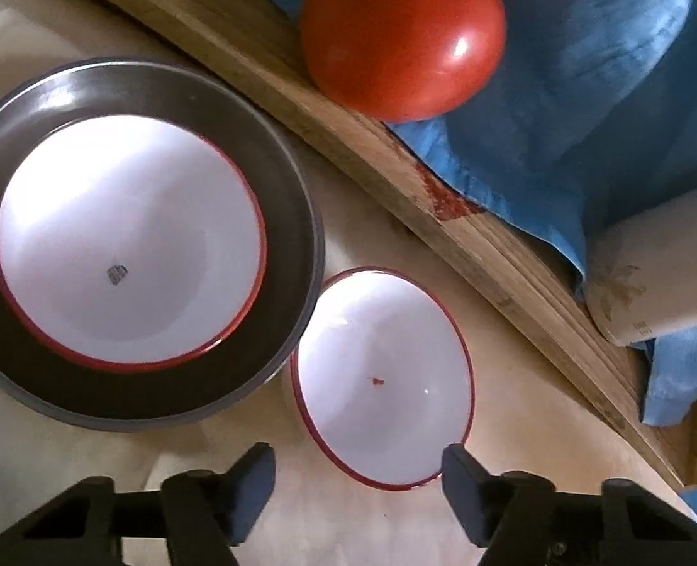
[request] How far off is point (x=303, y=314) from point (x=579, y=224) (inches)? Roughly is fine. Write numbers in words.
[reply] Six inches
[request] How far off is point (x=164, y=114) from point (x=692, y=241) (inches)? Roughly is fine. Write numbers in words.
[reply] Nine inches
[request] How far off is point (x=589, y=170) from point (x=334, y=61) (inches)? Roughly is fine. Write numbers in words.
[reply] Six inches
[request] Distance of point (x=589, y=170) from camera < 6 inches? (yes/no)
[reply] No
[request] Nearer to camera: point (x=579, y=224), or point (x=692, y=241)?
[reply] Point (x=692, y=241)
[request] How far is point (x=334, y=61) from where the picture was taken (inches)? Roughly is fine. Write numbers in words.
[reply] Six inches
[request] Tell me how far into the scene point (x=303, y=314) sits, measured from the camera. [inches] Roughly is fine. Write numbers in words.
[reply] Six inches
